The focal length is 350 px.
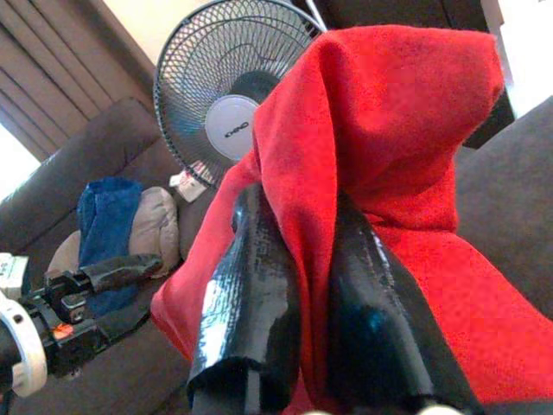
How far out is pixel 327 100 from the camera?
7.0 cm

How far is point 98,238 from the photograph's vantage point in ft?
2.797

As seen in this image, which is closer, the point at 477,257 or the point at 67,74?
the point at 477,257

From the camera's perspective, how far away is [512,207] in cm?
35.2

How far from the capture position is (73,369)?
0.250 m

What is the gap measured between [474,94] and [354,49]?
2.5cm

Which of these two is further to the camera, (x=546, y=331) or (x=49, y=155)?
(x=49, y=155)

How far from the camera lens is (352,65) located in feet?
0.233

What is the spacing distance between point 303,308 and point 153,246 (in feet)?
2.845

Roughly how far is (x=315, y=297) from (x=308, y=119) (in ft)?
0.110

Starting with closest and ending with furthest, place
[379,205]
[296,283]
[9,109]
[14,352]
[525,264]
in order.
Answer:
[296,283]
[379,205]
[14,352]
[525,264]
[9,109]

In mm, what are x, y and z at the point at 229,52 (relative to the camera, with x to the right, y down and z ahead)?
(-68, -212, 495)

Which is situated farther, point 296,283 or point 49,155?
point 49,155

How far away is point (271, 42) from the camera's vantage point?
48.4 cm

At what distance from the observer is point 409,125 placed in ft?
0.233

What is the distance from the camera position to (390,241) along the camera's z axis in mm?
95

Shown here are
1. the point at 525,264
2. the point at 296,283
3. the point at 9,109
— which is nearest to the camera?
the point at 296,283

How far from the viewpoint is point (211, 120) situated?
53.8 cm

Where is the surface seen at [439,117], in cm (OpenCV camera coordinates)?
(3.2, -1.7, 6.9)

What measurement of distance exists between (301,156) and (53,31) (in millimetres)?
1438

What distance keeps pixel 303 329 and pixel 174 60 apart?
50.5cm

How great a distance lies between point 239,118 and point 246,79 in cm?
5.8

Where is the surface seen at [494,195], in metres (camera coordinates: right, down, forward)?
(0.236, -0.007, 0.376)
